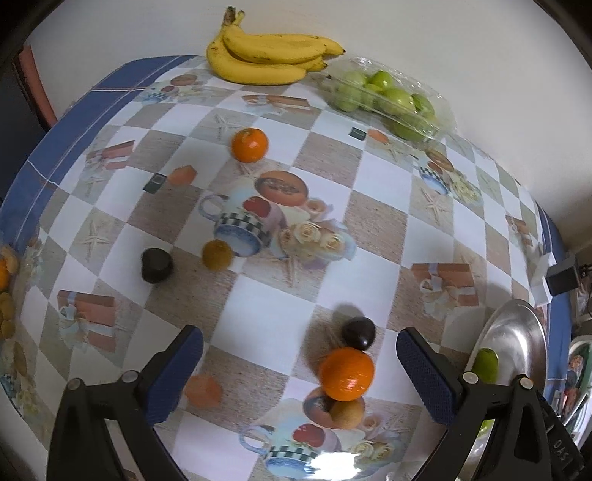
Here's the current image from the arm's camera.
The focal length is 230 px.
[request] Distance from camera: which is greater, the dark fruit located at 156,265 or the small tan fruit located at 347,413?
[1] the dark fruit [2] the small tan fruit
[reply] [1]
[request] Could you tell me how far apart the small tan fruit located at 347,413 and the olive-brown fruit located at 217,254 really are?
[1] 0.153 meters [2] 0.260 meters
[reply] [1]
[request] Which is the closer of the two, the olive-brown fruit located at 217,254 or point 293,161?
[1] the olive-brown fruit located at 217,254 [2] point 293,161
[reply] [1]
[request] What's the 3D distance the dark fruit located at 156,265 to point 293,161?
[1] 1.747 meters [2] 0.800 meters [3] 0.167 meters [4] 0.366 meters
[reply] [3]
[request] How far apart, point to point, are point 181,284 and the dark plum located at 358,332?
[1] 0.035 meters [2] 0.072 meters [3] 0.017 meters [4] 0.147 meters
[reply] [4]
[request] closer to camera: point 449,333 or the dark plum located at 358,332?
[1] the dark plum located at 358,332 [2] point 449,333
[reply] [1]
